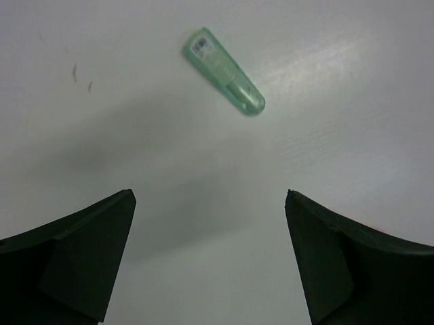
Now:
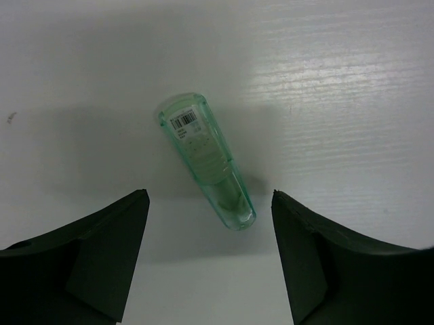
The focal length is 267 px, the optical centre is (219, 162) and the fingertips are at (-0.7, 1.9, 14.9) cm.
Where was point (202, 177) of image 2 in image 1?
[221, 80]
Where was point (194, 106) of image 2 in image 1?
[204, 34]
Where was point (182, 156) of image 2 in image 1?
[205, 70]
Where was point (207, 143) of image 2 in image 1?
[218, 56]
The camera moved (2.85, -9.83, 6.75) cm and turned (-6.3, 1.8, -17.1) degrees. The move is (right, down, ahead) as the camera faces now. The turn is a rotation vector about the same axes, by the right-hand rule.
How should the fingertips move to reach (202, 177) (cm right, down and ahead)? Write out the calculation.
In image 1: (221, 80)
Lens distortion: small
Without the rotation = (221, 80) rotated by (6.3, -1.8, 17.1) degrees = (242, 50)
Disparity in y = 50 - 177 = -127 px
Pixels from centre = 50 - 162 = -112 px
Depth = (focal length * move down - pixels from centre * move ahead) / disparity = (267 * (-9.83) - (-112) * 6.75) / (-127) = (-2624.61 - (-756)) / (-127) = -1868.61 / (-127) = 14.7 cm
Right of the camera = (x - centre x) * depth / focal length = (202 - 219) * 14.7 / 267 = -0.9 cm
Down from the camera = (y - centre y) * depth / focal length = (177 - 162) * 14.7 / 267 = 0.8 cm
From the fingertips = (right, down, depth) - fingertips = (-0.9, 0.8, 14.7) - (-0.7, 1.9, 14.9) = (-0.2, -1.1, -0.2) cm
Would closing now pinch that exact spot? maybe
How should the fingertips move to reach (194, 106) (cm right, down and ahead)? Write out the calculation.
In image 1: (204, 34)
Lens distortion: small
Without the rotation = (204, 34) rotated by (6.3, -1.8, 17.1) degrees = (240, -4)
Disparity in y = -4 - 106 = -110 px
Pixels from centre = -4 - 162 = -166 px
Depth = (focal length * move down - pixels from centre * move ahead) / disparity = (267 * (-9.83) - (-166) * 6.75) / (-110) = (-2624.61 - (-1120.5)) / (-110) = -1504.11 / (-110) = 13.7 cm
Right of the camera = (x - centre x) * depth / focal length = (194 - 219) * 13.7 / 267 = -1.3 cm
Down from the camera = (y - centre y) * depth / focal length = (106 - 162) * 13.7 / 267 = -2.9 cm
From the fingertips = (right, down, depth) - fingertips = (-1.3, -2.9, 13.7) - (-0.7, 1.9, 14.9) = (-0.6, -4.8, -1.2) cm
Would closing now pinch that exact spot? no
